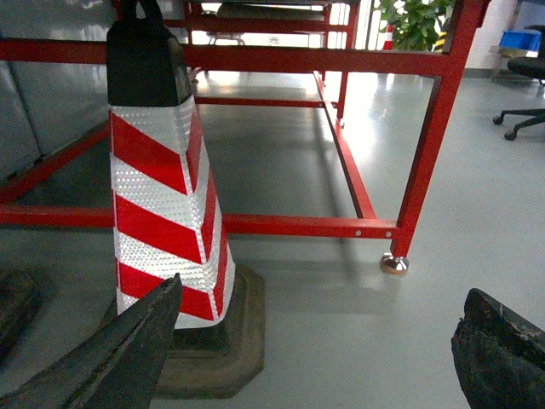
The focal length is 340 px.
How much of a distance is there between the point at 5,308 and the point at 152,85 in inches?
23.74

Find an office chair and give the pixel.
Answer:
(530, 66)

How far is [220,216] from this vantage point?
68.5cm

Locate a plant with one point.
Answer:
(417, 20)

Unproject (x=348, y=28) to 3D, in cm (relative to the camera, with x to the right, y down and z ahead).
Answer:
(36.4, -95.5, 176.8)

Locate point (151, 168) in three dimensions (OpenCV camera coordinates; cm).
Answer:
(-19.1, -6.5, 50.9)

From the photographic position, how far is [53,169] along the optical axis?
1163 millimetres

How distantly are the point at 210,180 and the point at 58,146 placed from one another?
1.092 m

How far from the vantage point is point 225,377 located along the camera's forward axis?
2.087 feet

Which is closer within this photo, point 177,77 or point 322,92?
point 177,77

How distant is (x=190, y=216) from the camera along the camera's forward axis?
0.546 m

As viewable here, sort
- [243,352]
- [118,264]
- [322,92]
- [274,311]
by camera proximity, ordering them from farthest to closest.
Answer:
[322,92], [274,311], [243,352], [118,264]

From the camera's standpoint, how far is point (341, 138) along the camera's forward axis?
1.405 meters

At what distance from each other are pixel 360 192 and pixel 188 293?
2.017ft

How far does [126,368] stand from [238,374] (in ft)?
2.078

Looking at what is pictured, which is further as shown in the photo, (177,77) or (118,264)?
(118,264)

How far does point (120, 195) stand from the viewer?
1.727 ft

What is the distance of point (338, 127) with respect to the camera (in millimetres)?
1526

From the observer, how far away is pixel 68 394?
0.061 meters
